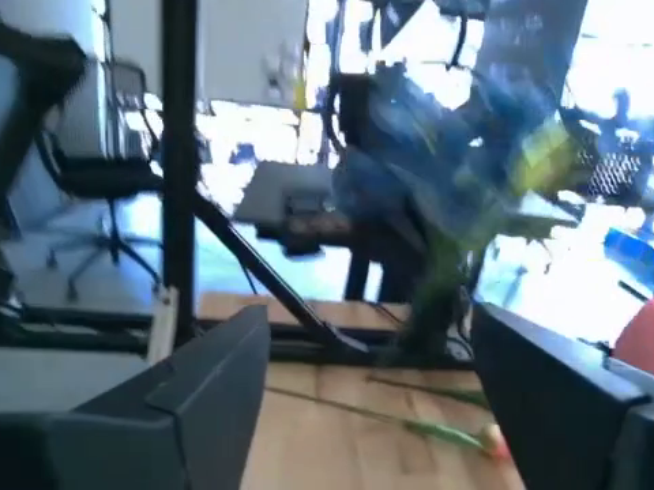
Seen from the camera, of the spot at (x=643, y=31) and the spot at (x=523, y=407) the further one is the spot at (x=643, y=31).
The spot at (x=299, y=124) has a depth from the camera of 3.15 meters.
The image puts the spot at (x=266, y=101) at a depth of 3.04 meters.
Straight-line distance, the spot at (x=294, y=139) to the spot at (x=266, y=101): 0.33 meters.
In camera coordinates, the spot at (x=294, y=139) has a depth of 3.18 meters.
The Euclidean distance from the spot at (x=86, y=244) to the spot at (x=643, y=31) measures 4.08 meters.
